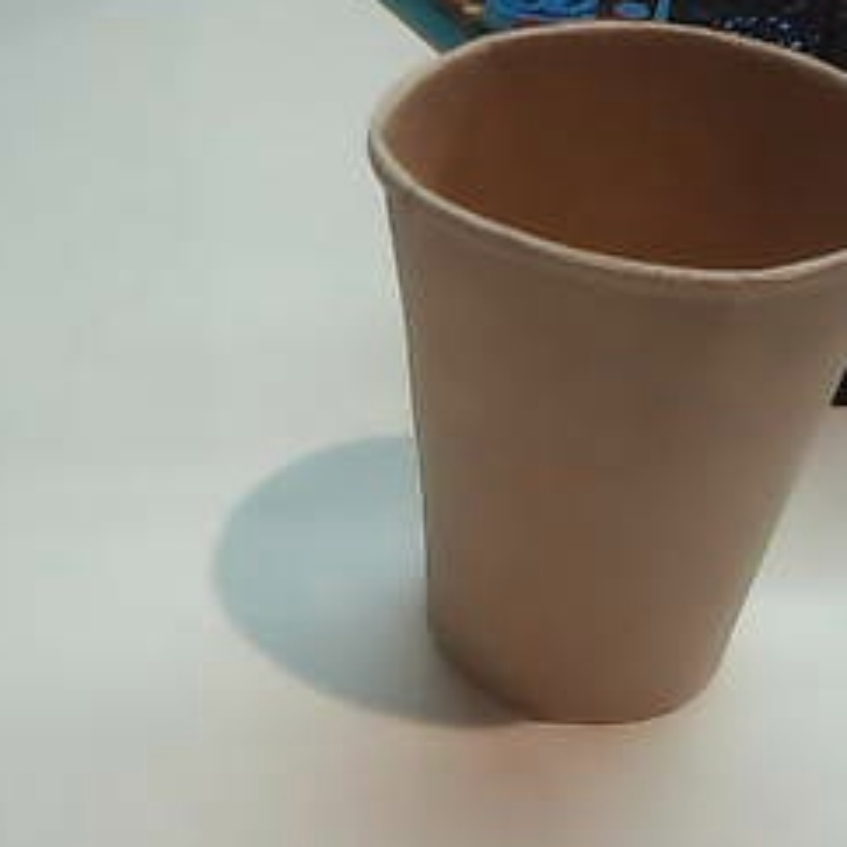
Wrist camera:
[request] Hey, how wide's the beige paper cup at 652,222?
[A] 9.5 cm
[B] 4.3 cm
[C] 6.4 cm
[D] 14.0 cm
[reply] C
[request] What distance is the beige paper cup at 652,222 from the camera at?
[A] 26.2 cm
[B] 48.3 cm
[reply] A
